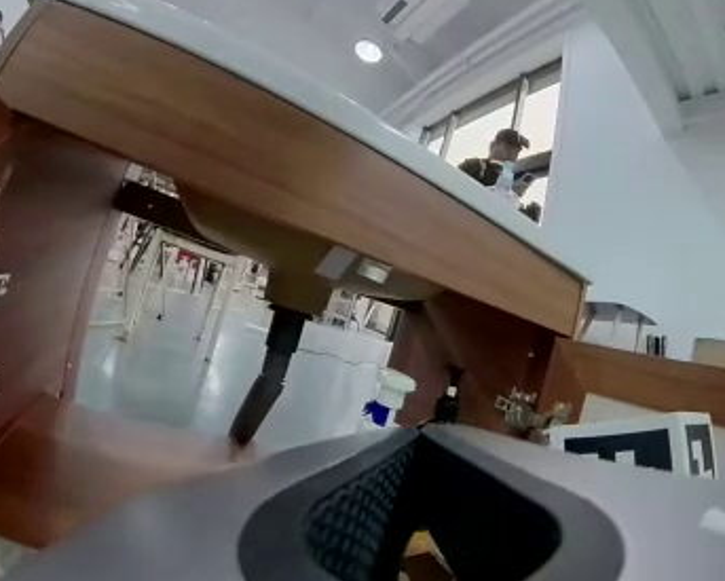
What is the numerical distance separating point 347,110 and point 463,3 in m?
5.536

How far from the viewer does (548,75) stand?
344.8cm

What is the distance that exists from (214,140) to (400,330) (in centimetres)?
54.8

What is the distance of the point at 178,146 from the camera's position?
0.525 feet

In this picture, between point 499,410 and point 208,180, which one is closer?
point 208,180

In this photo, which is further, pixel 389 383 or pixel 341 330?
pixel 341 330

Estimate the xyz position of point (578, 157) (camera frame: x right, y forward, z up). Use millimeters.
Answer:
(2045, 2475, 1284)

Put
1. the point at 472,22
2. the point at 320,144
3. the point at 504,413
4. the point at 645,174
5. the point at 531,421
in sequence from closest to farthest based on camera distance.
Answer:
1. the point at 320,144
2. the point at 531,421
3. the point at 504,413
4. the point at 645,174
5. the point at 472,22

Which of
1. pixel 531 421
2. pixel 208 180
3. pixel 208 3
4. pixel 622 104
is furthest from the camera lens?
pixel 208 3

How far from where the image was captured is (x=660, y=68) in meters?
1.291

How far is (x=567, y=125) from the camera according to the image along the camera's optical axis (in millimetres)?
2655

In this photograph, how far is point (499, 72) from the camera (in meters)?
4.036

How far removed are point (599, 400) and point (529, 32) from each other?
205.75 inches

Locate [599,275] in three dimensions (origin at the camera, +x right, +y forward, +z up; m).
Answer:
(1.851, 2.090, 0.096)

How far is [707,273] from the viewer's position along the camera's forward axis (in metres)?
1.365

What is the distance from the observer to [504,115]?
4.087 m

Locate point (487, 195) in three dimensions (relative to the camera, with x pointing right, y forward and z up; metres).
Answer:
(0.108, 0.256, 0.083)

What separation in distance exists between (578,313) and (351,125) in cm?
33.3

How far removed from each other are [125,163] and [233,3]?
24.042 ft

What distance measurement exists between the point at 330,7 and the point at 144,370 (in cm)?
648.0

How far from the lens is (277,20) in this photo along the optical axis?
510.1 centimetres

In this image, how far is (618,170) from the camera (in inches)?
81.89

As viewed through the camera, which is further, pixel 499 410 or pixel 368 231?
pixel 499 410
